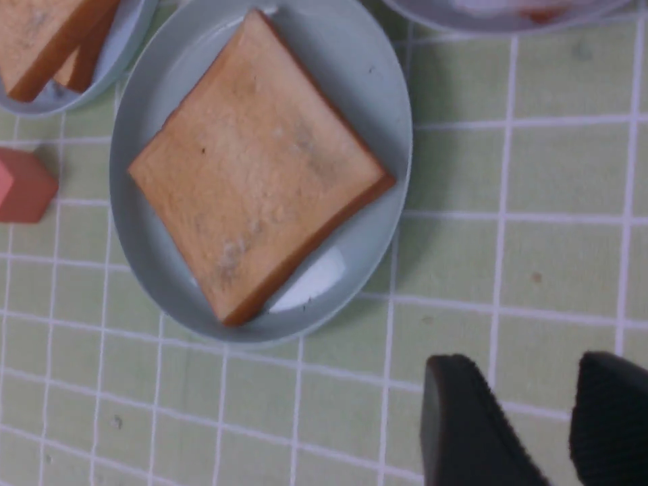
The toast at 256,171 is roughly 4.5 inches across.
